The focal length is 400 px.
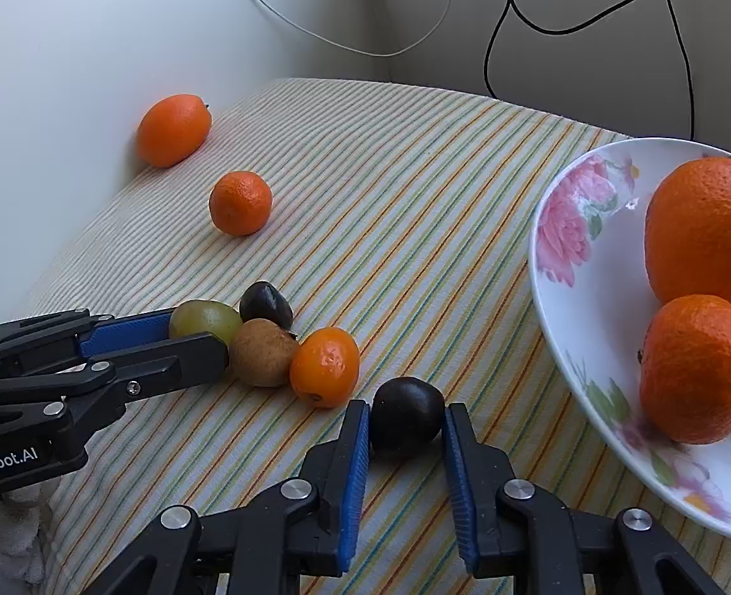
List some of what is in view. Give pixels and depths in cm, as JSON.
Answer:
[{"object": "dark fruit", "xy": [407, 415], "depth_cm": 10.9}]

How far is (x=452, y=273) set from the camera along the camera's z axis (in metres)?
0.163

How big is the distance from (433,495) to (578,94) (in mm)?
447

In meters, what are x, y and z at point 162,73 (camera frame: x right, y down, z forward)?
(-0.209, -0.225, 0.314)

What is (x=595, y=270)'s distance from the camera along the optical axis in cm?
12.4

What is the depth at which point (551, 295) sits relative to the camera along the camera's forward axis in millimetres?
108

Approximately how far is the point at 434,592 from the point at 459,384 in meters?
0.071

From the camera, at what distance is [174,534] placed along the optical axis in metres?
0.060

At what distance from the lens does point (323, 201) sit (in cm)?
21.8

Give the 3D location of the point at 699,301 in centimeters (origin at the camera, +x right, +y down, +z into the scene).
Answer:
(8.2, 0.0, 7.3)

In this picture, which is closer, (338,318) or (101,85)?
(338,318)

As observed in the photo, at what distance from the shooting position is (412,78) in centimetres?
51.1

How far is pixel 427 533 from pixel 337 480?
0.139ft

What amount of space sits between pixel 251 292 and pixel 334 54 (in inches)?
17.10

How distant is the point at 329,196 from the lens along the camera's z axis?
0.220 metres

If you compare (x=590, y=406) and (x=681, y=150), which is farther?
(x=681, y=150)

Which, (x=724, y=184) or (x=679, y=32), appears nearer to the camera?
(x=724, y=184)

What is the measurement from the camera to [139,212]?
28.5 cm
